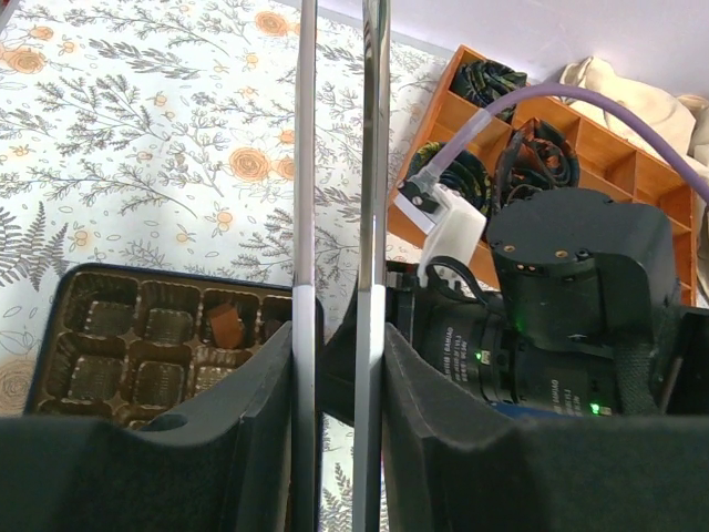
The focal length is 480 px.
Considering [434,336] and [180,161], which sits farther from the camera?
[180,161]

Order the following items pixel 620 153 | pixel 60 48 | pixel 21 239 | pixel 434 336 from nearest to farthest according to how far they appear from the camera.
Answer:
pixel 434 336, pixel 21 239, pixel 60 48, pixel 620 153

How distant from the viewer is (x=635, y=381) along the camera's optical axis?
0.655 feet

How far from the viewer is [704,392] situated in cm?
19.6

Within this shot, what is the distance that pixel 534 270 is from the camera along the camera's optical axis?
191 mm

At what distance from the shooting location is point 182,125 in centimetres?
45.1

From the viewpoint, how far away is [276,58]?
1.728 ft

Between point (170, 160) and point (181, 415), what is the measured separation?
0.400 m

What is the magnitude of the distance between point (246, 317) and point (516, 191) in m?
0.287

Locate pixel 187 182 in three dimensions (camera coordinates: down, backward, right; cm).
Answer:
(-7.6, -42.9, -15.1)

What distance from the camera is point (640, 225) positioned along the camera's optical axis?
0.595ft

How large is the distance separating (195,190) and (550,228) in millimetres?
325

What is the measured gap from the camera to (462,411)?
0.080 metres

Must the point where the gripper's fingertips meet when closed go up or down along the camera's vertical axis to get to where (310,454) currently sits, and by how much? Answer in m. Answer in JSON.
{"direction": "down", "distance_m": 0.025}

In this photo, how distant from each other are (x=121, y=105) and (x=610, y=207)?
42.4 cm

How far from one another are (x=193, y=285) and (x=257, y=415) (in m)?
0.275

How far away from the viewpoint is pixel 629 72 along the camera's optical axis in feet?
2.196

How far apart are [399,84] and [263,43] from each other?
0.164 m

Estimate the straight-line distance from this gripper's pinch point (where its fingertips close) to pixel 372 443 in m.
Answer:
0.043

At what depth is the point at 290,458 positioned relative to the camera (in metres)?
0.116

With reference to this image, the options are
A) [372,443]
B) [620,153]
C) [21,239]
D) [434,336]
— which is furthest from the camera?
[620,153]

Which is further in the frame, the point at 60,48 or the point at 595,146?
the point at 595,146

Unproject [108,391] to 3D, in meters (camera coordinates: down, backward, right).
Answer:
(0.083, -0.308, -0.163)

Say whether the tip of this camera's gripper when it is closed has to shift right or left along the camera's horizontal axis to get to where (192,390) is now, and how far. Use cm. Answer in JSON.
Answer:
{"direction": "left", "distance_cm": 10.6}

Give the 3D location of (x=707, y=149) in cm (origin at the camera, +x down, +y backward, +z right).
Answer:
(-15.8, -64.8, 47.8)

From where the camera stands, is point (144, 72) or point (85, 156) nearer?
point (85, 156)

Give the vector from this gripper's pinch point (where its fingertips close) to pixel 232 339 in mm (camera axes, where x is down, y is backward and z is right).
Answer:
(32, -189, -83)
